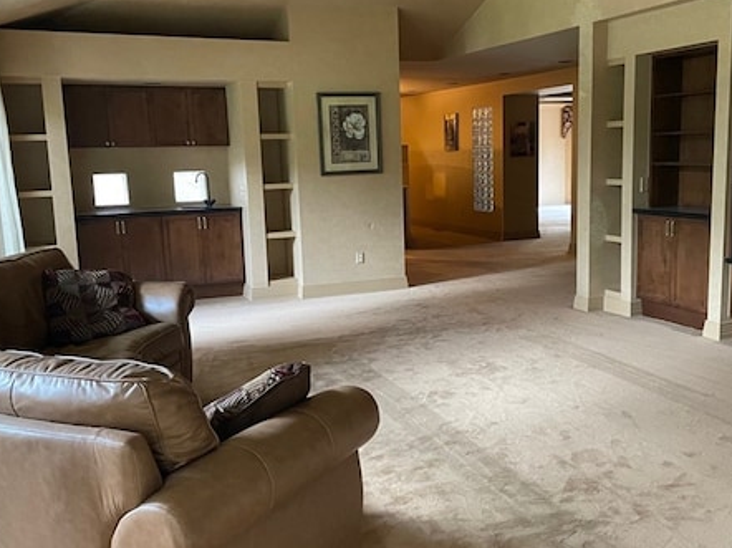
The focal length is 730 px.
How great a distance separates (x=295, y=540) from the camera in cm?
213

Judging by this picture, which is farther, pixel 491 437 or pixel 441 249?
pixel 441 249

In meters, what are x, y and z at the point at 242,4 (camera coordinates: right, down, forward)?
(-1.13, -2.49, 6.84)

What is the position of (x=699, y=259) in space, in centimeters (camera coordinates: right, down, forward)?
(254, -11, 536)

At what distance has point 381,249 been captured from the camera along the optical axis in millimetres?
7561

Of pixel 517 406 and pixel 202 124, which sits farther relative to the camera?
pixel 202 124

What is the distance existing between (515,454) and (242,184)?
4.66 metres

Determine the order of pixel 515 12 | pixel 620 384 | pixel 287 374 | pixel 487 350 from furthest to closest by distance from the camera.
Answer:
pixel 515 12 > pixel 487 350 > pixel 620 384 > pixel 287 374

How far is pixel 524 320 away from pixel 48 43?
4.65 metres

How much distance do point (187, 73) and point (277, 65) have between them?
0.82 m

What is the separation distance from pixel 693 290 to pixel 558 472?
2.92 m

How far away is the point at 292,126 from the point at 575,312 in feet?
10.5

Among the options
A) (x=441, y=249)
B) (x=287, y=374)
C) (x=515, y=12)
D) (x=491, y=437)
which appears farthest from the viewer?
(x=441, y=249)

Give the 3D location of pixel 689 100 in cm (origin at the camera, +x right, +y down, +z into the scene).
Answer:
(269, -145, 586)

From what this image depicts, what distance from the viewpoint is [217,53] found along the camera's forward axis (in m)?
6.89

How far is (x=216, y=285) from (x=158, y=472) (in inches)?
225

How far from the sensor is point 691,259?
5.44m

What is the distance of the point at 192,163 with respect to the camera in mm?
7725

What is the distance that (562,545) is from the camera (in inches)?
103

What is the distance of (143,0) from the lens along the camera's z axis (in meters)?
6.58

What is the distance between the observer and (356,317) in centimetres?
638

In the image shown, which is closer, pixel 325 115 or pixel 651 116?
pixel 651 116

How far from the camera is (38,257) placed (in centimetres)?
424
